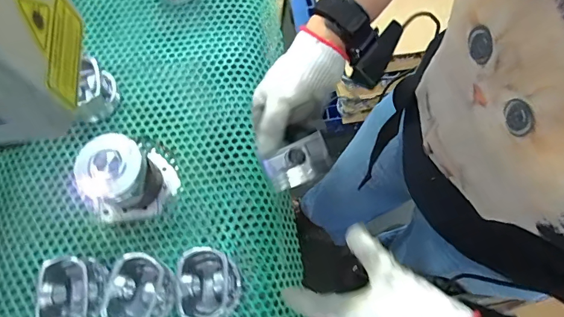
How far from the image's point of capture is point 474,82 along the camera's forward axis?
226 mm

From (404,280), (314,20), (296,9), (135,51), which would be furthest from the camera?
(296,9)

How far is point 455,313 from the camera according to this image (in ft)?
1.02

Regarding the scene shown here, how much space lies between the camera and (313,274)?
1122mm

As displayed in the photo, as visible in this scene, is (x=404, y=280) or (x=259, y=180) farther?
(x=259, y=180)

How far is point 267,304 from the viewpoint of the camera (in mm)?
469

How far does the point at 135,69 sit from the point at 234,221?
27.0 centimetres

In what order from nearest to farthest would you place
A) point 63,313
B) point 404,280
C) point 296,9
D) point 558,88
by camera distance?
point 558,88, point 404,280, point 63,313, point 296,9

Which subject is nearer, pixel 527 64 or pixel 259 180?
pixel 527 64

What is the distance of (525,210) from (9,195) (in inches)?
22.60

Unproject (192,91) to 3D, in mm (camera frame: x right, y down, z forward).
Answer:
(-124, -93, 563)

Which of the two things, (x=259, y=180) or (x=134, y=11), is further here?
(x=134, y=11)

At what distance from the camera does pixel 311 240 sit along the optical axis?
3.826ft

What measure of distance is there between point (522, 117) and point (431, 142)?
0.10 m

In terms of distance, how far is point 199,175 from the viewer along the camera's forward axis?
52.0cm

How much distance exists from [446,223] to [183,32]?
454 millimetres

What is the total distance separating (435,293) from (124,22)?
0.56 m

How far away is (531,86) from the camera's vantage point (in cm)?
19.4

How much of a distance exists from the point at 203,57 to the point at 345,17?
0.27 metres

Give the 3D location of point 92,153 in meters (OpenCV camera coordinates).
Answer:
(-0.212, -0.005, 0.459)

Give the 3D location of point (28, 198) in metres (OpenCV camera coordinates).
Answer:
(-0.322, 0.051, 0.524)

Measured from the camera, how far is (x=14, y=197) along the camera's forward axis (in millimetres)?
520

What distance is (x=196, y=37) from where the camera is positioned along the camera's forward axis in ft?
1.96
